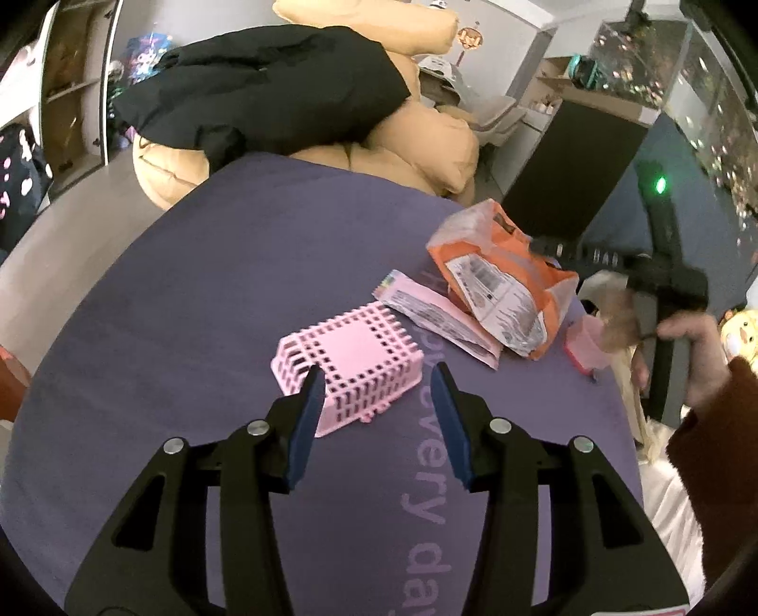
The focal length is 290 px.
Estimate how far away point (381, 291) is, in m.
0.238
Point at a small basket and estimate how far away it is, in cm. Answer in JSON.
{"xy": [348, 362], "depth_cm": 15.2}
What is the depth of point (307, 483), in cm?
13.0
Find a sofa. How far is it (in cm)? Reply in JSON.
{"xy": [426, 142], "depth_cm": 50.4}
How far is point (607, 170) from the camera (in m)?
0.404
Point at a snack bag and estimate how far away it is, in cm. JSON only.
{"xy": [502, 288], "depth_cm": 24.2}
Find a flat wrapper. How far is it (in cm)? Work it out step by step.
Location: (434, 314)
Edge pixels: (381, 282), (500, 351)
Span in pixels = √((500 − 381)² + (351 − 282)²) = 138 px
Physical span ≈ 11.5 cm
Distance from the camera = focal length × physical span / span in pixels = 290 × 11.5 / 138 = 24.2 cm
